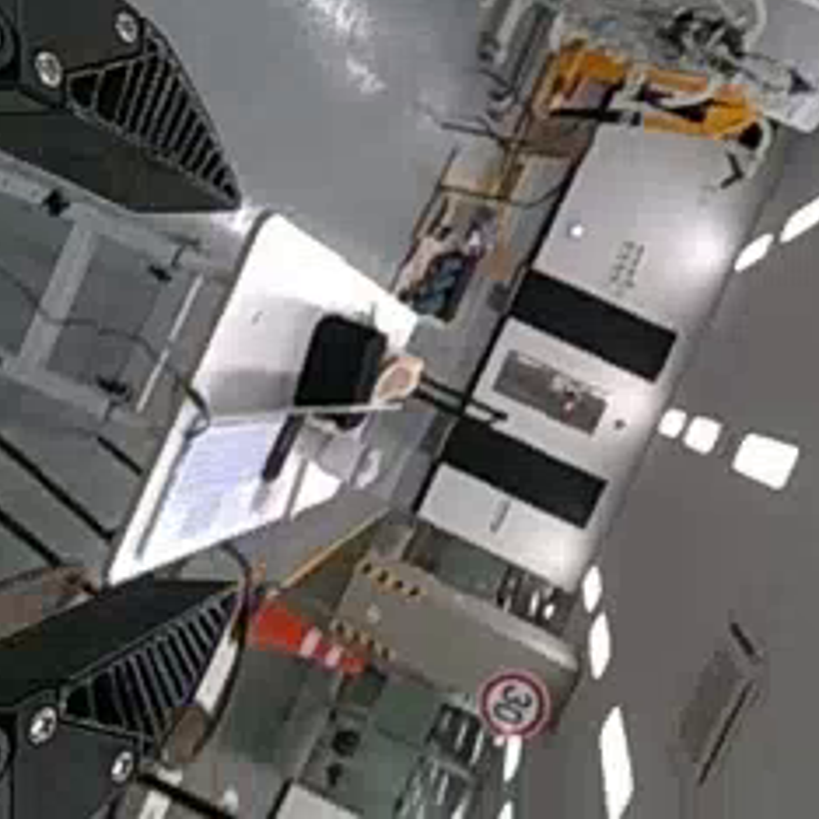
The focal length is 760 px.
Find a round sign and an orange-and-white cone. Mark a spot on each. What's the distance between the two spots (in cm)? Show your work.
Round sign: pixel (516, 701), depth ≈ 475.6 cm
Orange-and-white cone: pixel (306, 638), depth ≈ 460.7 cm
Offset across the image ≈ 135.7 cm
Depth offset = 475.6 − 460.7 = 14.9 cm
Distance = √(offset across the image² + depth offset²) = √(135.7² + 14.9²) = 136.5 cm
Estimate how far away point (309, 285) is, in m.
1.348
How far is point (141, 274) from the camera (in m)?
2.086
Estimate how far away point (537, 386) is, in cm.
1033.3
